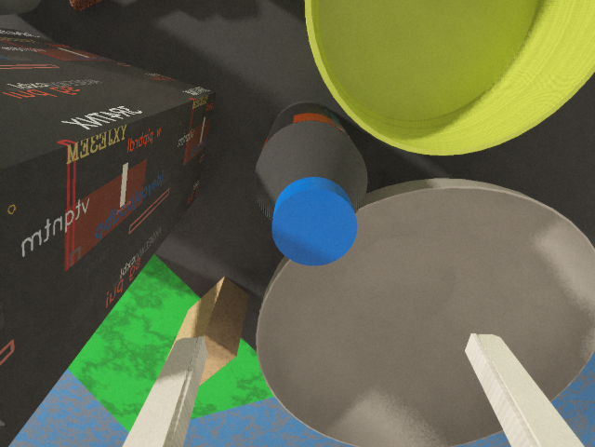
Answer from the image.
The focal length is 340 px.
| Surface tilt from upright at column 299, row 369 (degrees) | 37° |
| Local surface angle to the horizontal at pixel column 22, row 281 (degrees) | 90° |
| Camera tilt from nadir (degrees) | 25° |
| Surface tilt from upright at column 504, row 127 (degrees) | 1° |
